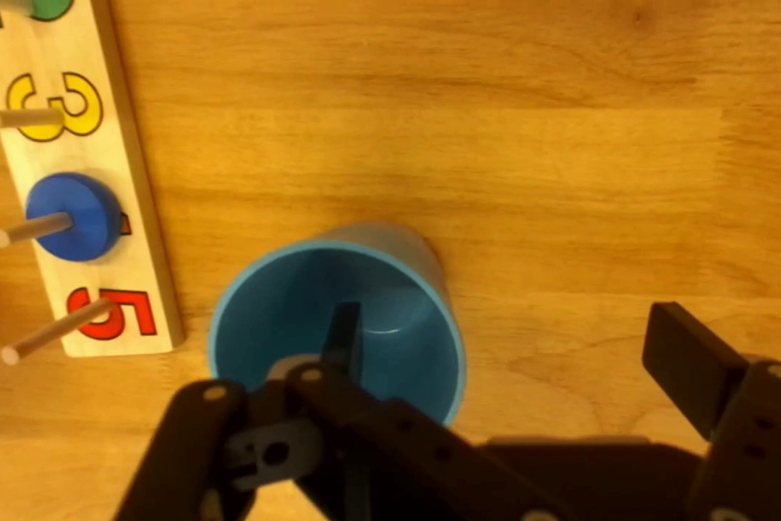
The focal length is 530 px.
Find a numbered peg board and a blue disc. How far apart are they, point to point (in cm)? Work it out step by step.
Numbered peg board: at (50, 62), depth: about 21.3 cm
Blue disc: at (69, 192), depth: about 21.7 cm
Offset across the image: about 5.2 cm
Depth offset = 21.7 - 21.3 = 0.4 cm
Distance = sqrt(offset across the image^2 + depth offset^2) = sqrt(5.2^2 + 0.4^2) = 5.2 cm
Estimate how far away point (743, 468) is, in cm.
7.9
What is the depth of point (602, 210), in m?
0.215
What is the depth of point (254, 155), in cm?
22.4
